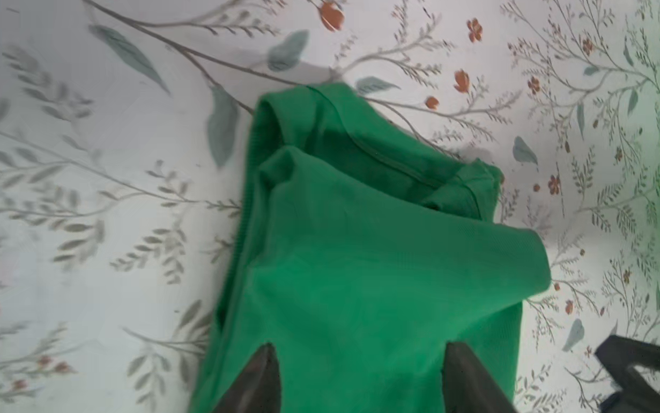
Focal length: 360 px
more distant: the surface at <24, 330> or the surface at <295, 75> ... The surface at <295, 75>.
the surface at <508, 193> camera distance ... 27 centimeters.
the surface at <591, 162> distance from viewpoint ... 31 centimeters.
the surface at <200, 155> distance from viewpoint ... 18 centimeters.
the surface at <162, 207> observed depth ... 18 centimeters.
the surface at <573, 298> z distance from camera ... 31 centimeters.
